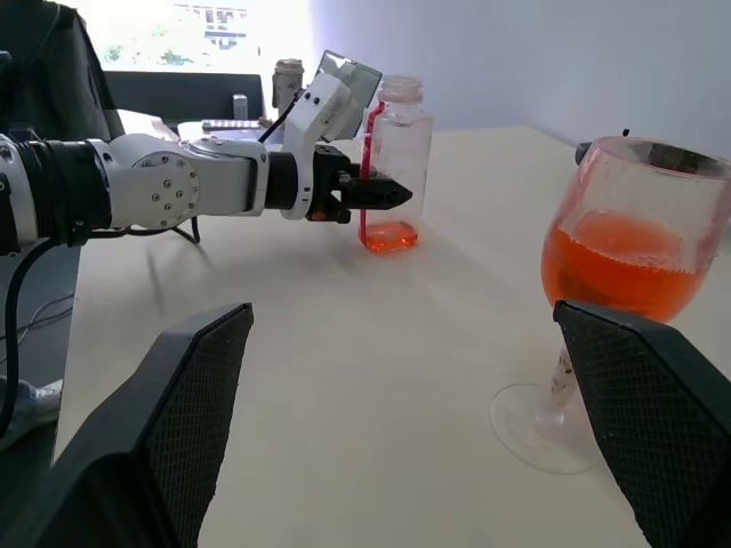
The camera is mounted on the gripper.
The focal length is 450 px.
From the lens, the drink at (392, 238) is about 446 millimetres away.
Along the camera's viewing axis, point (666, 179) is 167 millimetres out.
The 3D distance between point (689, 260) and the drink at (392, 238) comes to 286 millimetres.
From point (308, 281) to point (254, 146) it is 122 millimetres.
